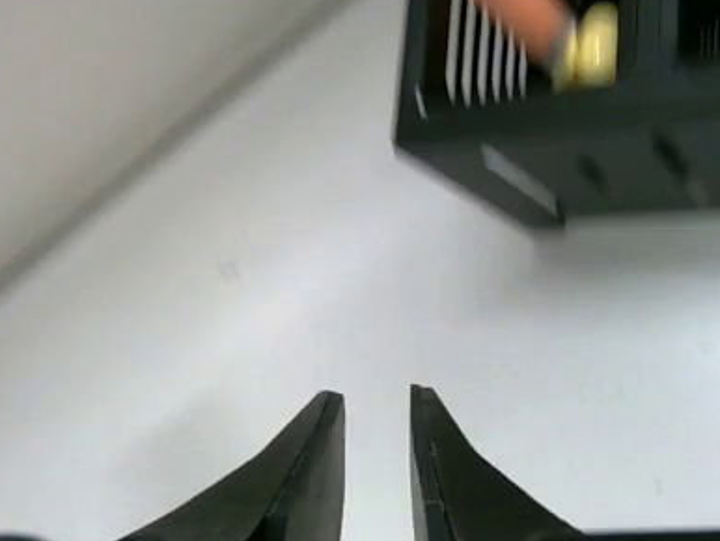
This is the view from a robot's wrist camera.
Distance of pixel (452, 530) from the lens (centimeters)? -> 7.6
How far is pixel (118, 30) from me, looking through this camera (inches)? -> 19.6
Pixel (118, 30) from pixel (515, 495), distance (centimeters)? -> 48.3
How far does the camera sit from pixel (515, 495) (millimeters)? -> 89
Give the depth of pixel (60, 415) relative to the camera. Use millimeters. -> 599
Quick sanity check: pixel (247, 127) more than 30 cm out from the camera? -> Yes
